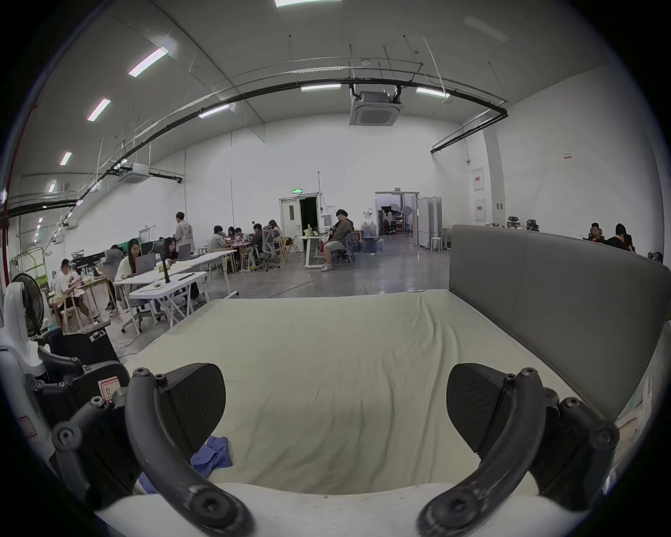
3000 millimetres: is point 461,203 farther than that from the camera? Yes.
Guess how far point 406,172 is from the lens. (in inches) 239.7 inches.
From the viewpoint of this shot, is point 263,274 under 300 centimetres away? No.
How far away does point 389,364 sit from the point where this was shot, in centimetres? 68.2 centimetres.
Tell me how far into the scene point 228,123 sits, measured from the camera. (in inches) 207.4 inches.
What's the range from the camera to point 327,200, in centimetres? 691.2 centimetres.
